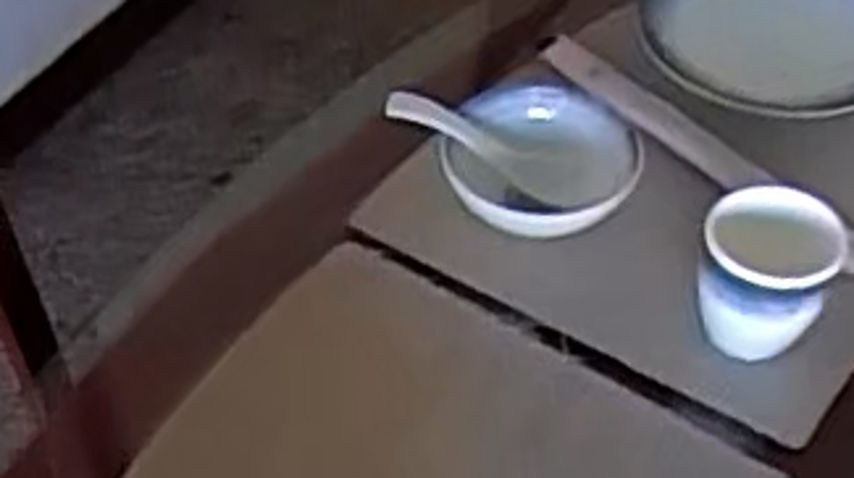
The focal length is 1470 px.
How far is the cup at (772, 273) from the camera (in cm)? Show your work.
Opposite edges: (768, 184), (768, 361)
Actual size ≈ 9.5 cm
Size in the image = 361 − 184 = 177 px
Distance = focal length × actual size / size in the image = 1470 × 9.5 / 177 = 78.9 cm
